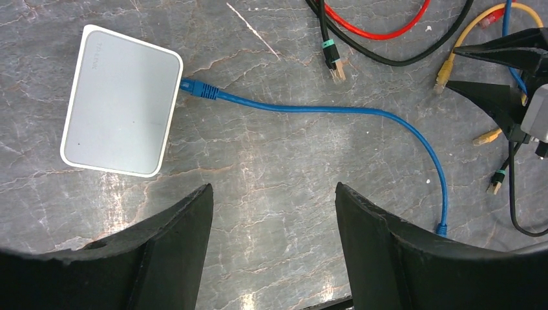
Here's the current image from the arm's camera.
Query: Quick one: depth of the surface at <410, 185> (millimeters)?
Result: 382 millimeters
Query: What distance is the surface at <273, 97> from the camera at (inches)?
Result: 11.1 inches
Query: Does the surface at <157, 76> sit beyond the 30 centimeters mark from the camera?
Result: no
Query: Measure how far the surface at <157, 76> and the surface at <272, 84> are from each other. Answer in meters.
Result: 0.109 meters
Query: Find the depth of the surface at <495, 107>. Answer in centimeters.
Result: 30.6 centimeters
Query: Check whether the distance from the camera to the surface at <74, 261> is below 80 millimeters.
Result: yes
